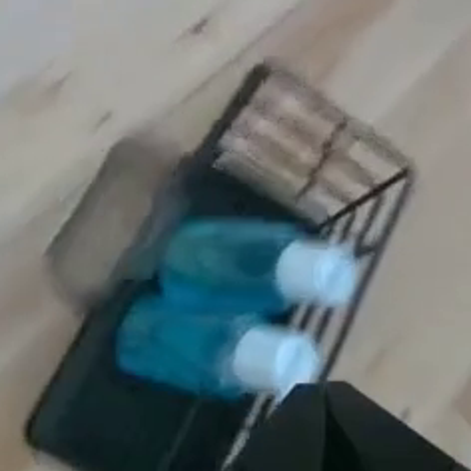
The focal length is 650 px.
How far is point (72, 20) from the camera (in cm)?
31.7
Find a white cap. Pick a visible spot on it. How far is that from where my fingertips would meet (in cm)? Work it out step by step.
Where the fingertips would meet: pixel (327, 406), depth ≈ 11.0 cm
White cap: pixel (274, 364), depth ≈ 22.0 cm
Forward = object depth - fingertip depth = 22.0 - 11.0 = 11.0 cm
Right of the fingertips ≈ -0.8 cm
Down from the fingertips ≈ 0.5 cm
Total distance = √(forward² + right² + down²) = √(11.0² + (-0.8)² + 0.5²) = 11.0 cm
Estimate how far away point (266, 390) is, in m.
0.23
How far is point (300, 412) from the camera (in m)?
0.09
